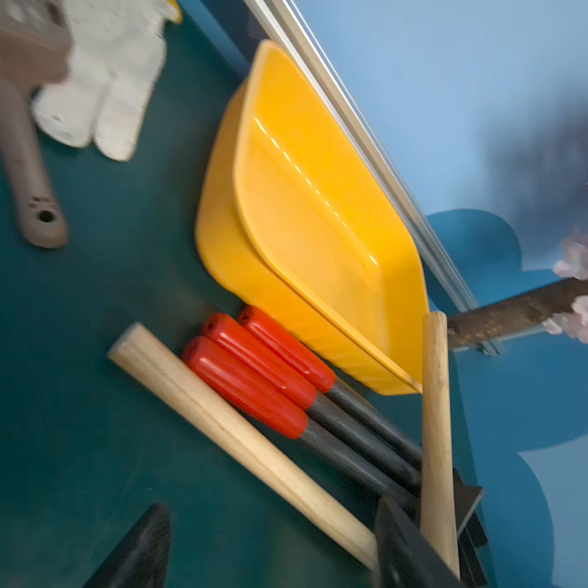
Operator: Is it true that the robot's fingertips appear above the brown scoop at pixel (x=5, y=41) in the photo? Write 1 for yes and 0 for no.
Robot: 0
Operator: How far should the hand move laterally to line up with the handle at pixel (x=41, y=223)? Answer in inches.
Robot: 4.6 in to the left
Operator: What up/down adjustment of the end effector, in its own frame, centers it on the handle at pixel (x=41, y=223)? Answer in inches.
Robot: 2.1 in up
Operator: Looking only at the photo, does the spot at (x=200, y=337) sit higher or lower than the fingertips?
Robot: higher
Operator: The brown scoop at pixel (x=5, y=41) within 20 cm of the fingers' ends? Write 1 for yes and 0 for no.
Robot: 0
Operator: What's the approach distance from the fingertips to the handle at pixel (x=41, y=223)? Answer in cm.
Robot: 10.8 cm
